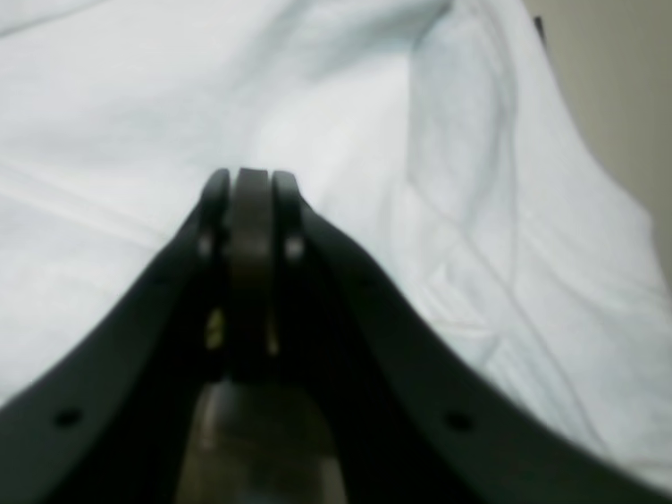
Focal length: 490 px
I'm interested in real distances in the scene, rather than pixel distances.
The distance separating pixel (485, 306) and pixel (145, 128) is roughly 4 in.
The camera is separated from pixel (145, 128) by 5 in.
The distance from the camera to pixel (289, 111) is 5 in.
In this image, the depth of pixel (485, 306) is roughly 6 in.
